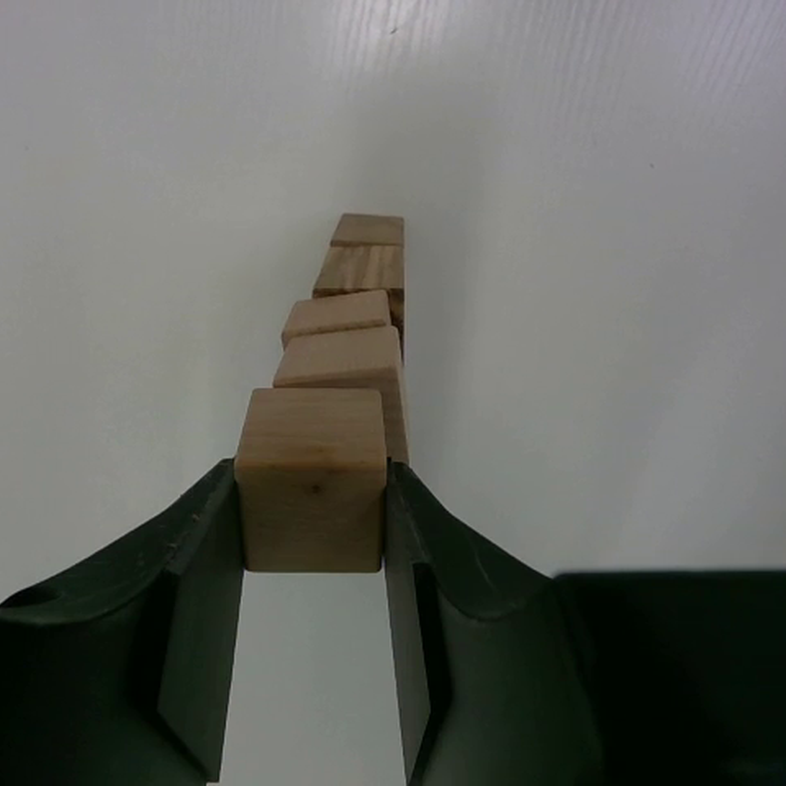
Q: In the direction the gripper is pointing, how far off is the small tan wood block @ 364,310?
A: ~59 mm
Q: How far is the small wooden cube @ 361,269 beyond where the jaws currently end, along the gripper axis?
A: ~96 mm
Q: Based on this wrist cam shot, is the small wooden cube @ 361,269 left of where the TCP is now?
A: no
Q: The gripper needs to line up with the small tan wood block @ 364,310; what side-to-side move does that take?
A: right by 13 mm
